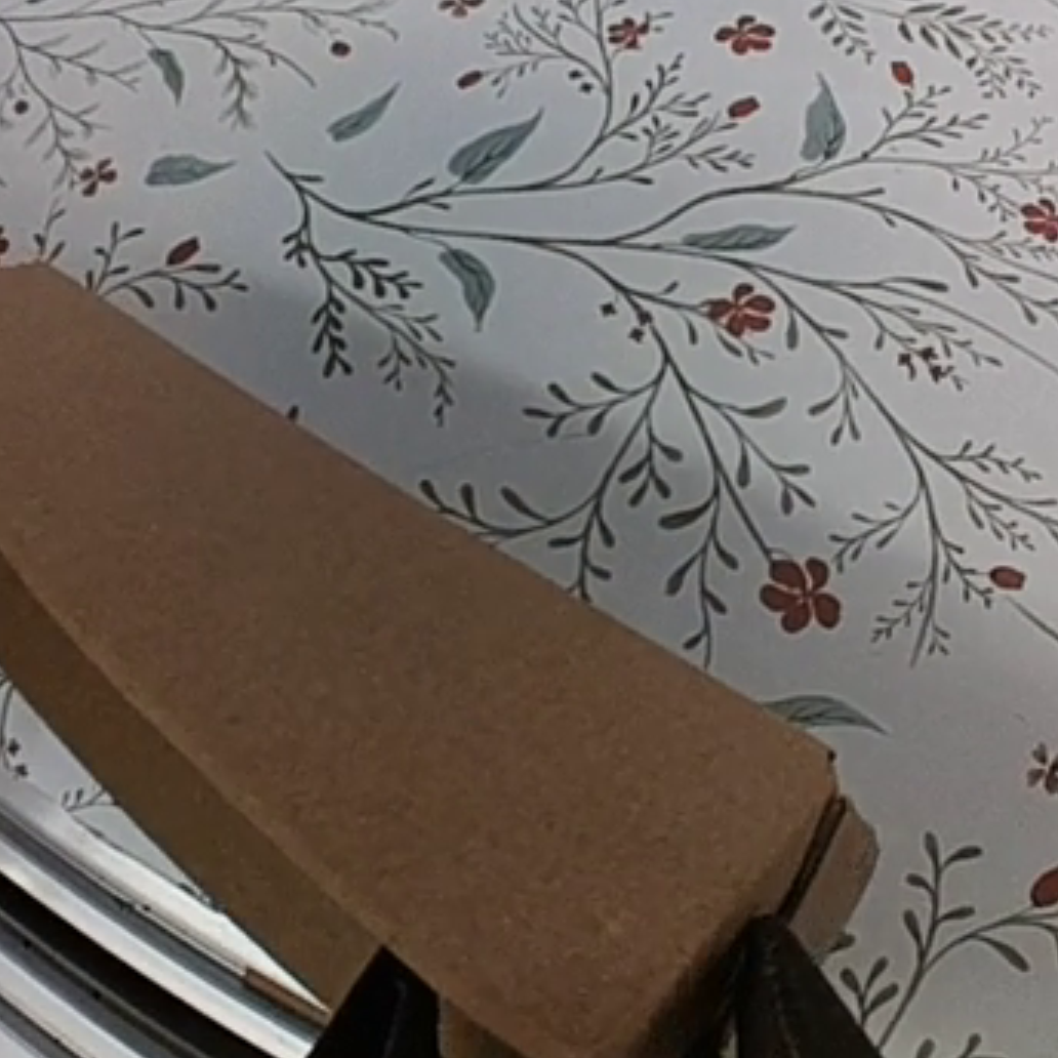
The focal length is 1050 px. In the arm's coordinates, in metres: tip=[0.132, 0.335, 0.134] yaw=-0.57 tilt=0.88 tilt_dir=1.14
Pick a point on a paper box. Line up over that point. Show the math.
Paper box: at (404, 751)
Spot straight below the gripper: (582, 964)
Error right in the image ≈ -0.016 m
Error up in the image ≈ 0.022 m
Image right, in the arm's axes = (cos(yaw), sin(yaw)) = (cos(-0.57), sin(-0.57)) = (0.842, -0.540)
Image up, in the arm's axes = (-sin(yaw), cos(yaw)) = (0.540, 0.842)
Move = error right × image right + error up × image up = -0.016 × (0.842, -0.540) + 0.022 × (0.540, 0.842) = (-0.002, 0.027) m
New position = tip + move = (0.132, 0.335) + (-0.002, 0.027) = (0.130, 0.362) m
Distance to move = √((-0.002)² + 0.027²) = 0.027 m
Already lined up (within 0.02 m)? 0.027 ≥ 0.02, so no
